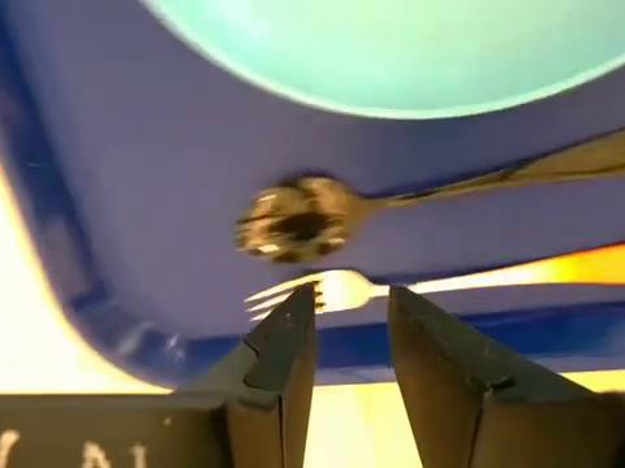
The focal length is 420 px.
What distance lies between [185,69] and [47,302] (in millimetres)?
154

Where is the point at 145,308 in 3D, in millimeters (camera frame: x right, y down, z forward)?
(-89, 40, 224)

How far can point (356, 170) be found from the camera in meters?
0.18

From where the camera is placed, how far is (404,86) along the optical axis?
0.500ft

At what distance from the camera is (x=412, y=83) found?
15.2 centimetres

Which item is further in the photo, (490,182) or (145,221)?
(145,221)

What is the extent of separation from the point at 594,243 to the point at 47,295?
26.9 cm

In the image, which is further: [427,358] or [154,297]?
[154,297]

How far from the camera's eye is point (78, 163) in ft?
0.67

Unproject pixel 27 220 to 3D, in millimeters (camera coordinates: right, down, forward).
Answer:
(-141, -7, 208)

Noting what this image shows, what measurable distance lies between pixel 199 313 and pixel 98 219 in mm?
70

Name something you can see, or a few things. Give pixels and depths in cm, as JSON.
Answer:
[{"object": "dark spoon", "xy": [417, 199], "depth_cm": 17.7}, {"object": "fork", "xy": [508, 272], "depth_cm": 17.8}]

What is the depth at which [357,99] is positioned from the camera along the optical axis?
0.486 ft

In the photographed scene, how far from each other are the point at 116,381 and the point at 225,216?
130mm

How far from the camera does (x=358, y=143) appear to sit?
0.575 feet

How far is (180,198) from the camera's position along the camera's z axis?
199 mm

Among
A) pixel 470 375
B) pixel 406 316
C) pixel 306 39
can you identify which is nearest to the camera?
pixel 470 375

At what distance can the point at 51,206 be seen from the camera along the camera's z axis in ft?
0.69
